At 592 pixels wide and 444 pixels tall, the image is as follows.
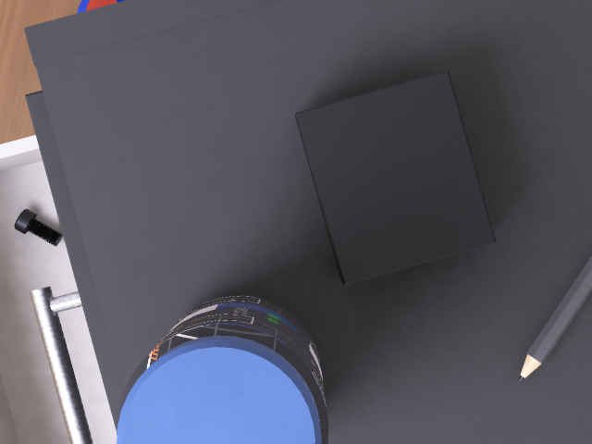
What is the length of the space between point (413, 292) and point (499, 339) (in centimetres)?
4.3

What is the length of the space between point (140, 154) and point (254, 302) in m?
0.084

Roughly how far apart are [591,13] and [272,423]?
0.791 ft

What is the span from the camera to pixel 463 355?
48.7 centimetres

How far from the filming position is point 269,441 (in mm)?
355

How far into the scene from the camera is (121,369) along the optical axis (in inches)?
19.17

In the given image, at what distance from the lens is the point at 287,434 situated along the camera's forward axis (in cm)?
35.5

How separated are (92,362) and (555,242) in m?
0.374

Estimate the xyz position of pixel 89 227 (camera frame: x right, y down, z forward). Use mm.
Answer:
(-90, 2, 485)

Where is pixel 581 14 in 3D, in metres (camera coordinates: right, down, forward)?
(0.123, -0.090, 0.483)

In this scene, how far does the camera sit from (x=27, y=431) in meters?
0.753

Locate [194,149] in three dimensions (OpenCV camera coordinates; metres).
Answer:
(-0.044, -0.031, 0.484)

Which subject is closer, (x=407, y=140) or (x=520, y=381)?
(x=407, y=140)

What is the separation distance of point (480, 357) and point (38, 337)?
1.202 ft

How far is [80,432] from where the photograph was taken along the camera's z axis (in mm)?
558

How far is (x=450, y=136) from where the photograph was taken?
45.2cm

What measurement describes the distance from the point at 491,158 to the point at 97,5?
60.8 cm

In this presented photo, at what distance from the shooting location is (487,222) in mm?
453

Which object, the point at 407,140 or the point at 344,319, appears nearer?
the point at 407,140

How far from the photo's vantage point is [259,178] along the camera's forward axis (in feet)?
1.590

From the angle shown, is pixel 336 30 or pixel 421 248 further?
pixel 336 30
